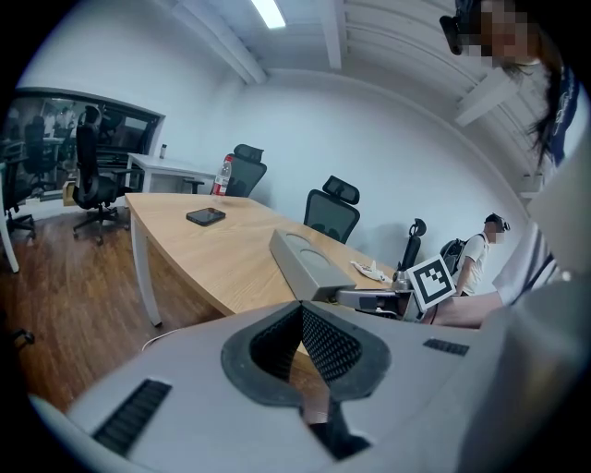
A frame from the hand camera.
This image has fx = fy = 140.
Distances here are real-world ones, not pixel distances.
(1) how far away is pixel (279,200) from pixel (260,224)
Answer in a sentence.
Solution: The distance is about 1.28 m.
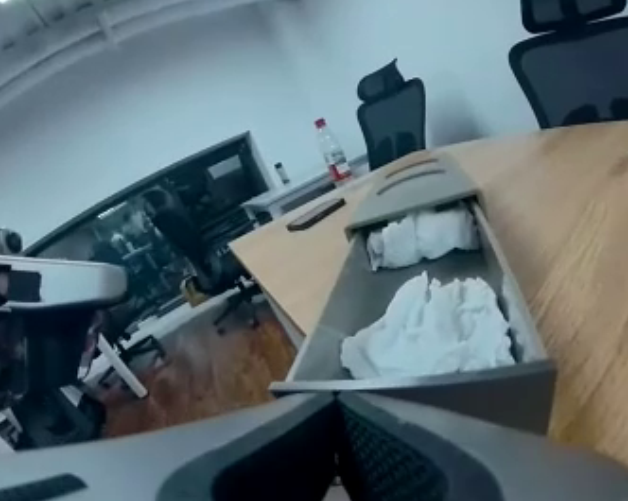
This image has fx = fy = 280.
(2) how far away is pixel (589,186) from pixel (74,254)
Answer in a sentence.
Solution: The distance is about 3.34 m.
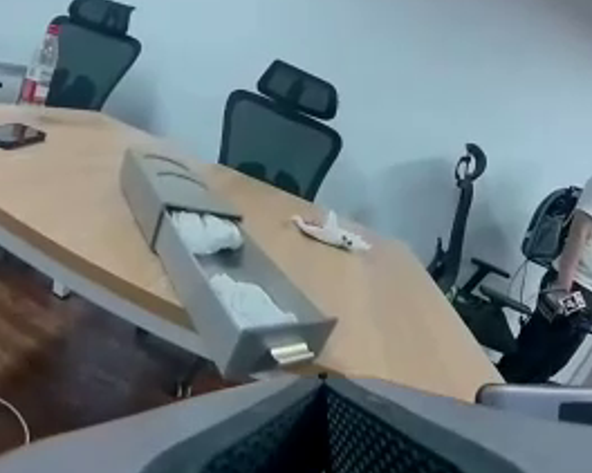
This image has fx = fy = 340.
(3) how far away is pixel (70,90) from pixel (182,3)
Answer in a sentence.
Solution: The distance is about 0.85 m.
